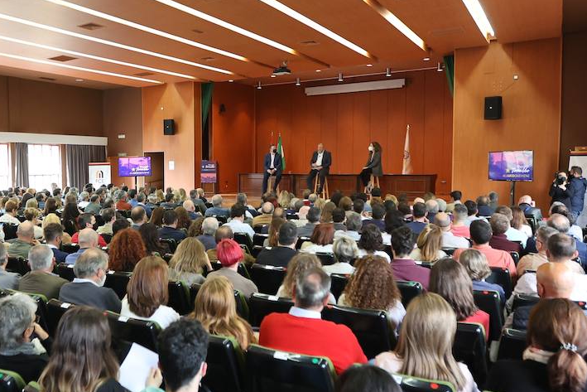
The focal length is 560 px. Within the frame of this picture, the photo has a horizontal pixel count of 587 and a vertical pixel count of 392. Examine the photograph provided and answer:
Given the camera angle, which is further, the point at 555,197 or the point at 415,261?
the point at 555,197

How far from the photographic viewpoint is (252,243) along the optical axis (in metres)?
7.16

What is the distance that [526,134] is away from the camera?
14.4 m

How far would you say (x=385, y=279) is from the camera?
368cm

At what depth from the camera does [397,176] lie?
20.3 m

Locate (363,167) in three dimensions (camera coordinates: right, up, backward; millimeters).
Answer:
(2206, 921, -19750)

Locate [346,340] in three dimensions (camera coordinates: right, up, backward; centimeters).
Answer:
(26, -75, -300)

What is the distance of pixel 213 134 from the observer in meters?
19.6

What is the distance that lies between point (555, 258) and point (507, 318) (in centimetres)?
88

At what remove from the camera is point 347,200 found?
9.06 meters

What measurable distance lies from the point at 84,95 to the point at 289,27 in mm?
11918

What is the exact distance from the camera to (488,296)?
415 centimetres

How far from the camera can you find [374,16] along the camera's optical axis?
11.2 m

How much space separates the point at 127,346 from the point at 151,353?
1.80ft

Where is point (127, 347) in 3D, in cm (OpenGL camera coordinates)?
(-98, -90, -319)

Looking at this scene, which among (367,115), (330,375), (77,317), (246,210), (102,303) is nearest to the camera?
(77,317)

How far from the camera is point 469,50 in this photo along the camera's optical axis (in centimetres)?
1470

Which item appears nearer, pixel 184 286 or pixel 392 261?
pixel 184 286

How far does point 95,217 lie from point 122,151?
13085mm

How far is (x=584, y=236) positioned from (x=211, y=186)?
1285cm

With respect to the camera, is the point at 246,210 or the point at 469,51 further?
the point at 469,51

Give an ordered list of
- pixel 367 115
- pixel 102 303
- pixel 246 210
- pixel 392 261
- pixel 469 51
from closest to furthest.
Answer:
pixel 102 303 → pixel 392 261 → pixel 246 210 → pixel 469 51 → pixel 367 115

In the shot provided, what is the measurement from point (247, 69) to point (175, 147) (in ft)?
13.4
